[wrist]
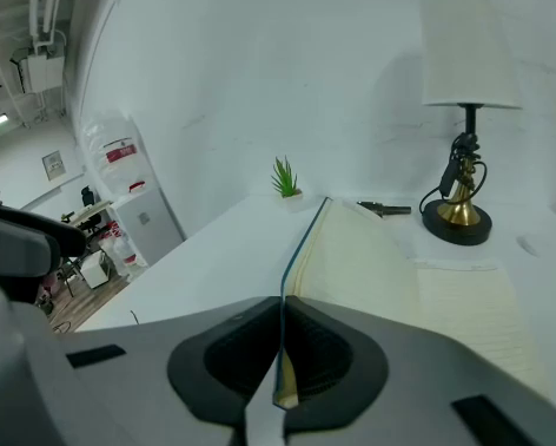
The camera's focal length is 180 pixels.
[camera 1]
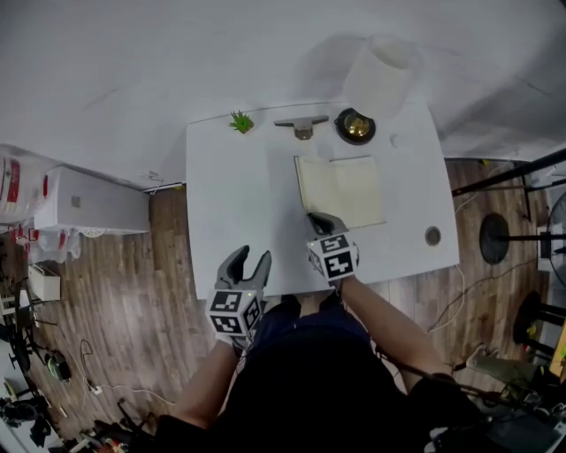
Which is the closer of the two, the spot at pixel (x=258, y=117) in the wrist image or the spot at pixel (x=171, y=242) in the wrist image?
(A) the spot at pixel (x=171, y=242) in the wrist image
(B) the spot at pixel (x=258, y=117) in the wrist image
(B) the spot at pixel (x=258, y=117) in the wrist image

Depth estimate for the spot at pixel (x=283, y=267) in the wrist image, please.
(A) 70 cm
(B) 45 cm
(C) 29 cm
(C) 29 cm

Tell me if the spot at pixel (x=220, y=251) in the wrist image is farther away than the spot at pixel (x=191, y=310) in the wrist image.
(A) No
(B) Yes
(B) Yes

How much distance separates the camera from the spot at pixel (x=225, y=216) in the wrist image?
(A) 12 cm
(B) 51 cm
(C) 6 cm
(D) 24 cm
(B) 51 cm

